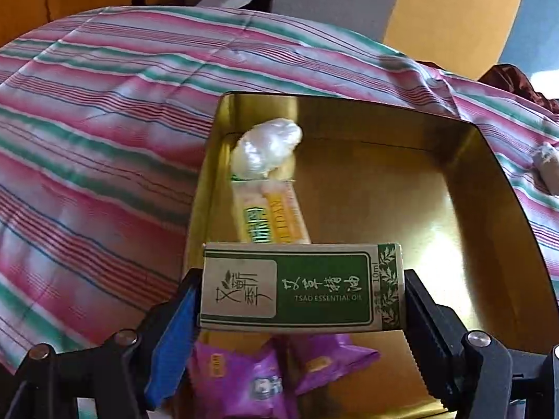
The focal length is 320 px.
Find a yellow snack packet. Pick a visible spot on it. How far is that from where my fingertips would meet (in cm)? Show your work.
Where the fingertips would meet: pixel (299, 271), depth ≈ 13.1 cm
Yellow snack packet: pixel (266, 210), depth ≈ 24.1 cm
Forward = object depth - fingertip depth = 24.1 - 13.1 = 11.0 cm
Right of the fingertips ≈ -2.5 cm
Down from the fingertips ≈ -1.8 cm
Distance = √(forward² + right² + down²) = √(11.0² + (-2.5)² + (-1.8)²) = 11.4 cm
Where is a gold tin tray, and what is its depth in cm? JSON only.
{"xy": [376, 172], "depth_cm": 31.7}
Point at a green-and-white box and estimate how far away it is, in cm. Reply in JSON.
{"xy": [254, 287], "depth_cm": 10.4}
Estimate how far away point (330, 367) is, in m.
0.165
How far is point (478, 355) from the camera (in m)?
0.063
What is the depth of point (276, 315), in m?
0.099
